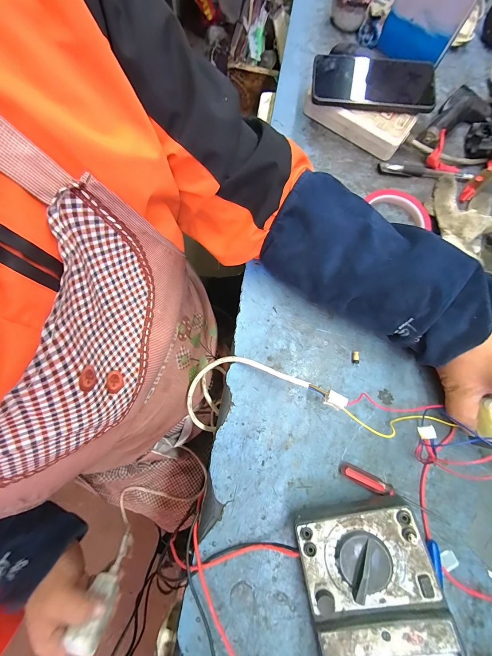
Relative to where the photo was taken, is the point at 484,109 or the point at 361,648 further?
the point at 484,109

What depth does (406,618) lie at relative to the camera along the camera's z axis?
0.703 ft

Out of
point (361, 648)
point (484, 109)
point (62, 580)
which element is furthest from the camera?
point (484, 109)

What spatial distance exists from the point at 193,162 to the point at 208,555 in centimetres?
37.5

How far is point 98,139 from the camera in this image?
0.15 meters

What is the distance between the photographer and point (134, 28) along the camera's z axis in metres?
0.16

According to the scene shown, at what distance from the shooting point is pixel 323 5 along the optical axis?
44.2cm

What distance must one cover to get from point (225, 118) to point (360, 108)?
258 mm

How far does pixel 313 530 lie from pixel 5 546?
0.36 m

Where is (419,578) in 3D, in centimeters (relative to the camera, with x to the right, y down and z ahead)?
(14.8, 21.3, 22.3)

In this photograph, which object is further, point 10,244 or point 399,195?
point 399,195

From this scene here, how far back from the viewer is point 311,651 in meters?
0.25

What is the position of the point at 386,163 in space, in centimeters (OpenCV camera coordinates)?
(19.8, -23.1, 36.8)

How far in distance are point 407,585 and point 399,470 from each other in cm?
9.8

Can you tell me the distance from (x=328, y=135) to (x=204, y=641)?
62.3 centimetres

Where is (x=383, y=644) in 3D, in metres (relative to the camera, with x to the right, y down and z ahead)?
(0.111, 0.257, 0.212)

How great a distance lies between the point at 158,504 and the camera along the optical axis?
0.51 meters

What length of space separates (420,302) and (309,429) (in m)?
0.17

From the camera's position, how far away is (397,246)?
10.46 inches

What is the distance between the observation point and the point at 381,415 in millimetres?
305

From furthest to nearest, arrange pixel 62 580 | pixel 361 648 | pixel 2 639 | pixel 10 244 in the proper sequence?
pixel 2 639 > pixel 62 580 > pixel 361 648 > pixel 10 244

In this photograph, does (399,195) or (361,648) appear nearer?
(361,648)

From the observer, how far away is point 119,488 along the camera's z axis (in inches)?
21.47
